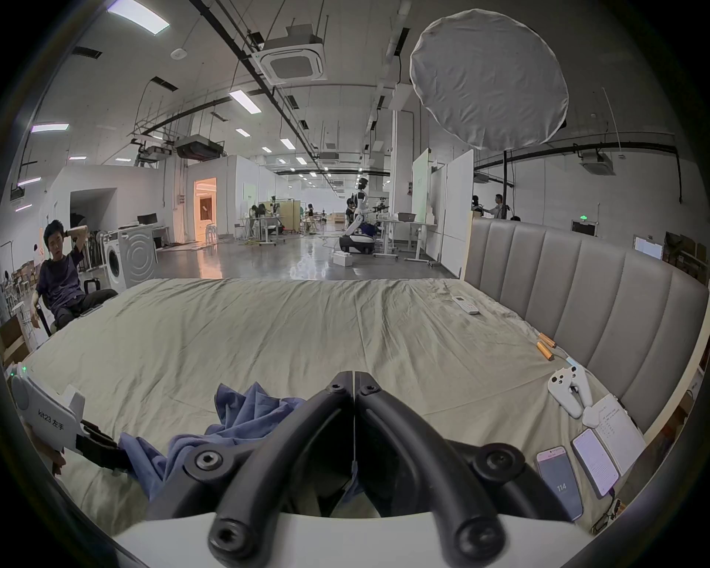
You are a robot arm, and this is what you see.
From the camera's viewpoint, the closer of the spot at pixel 241,150 and the spot at pixel 503,243 is the spot at pixel 503,243.
The scene depth at the spot at pixel 448,245 is 10 ft.
The z-distance from the camera to the spot at pixel 437,264 is 12 ft.
The camera is separated from the spot at pixel 455,179 by 9 ft.
Of the pair the spot at pixel 324,431 and the spot at pixel 256,381, the one farther out is the spot at pixel 256,381.
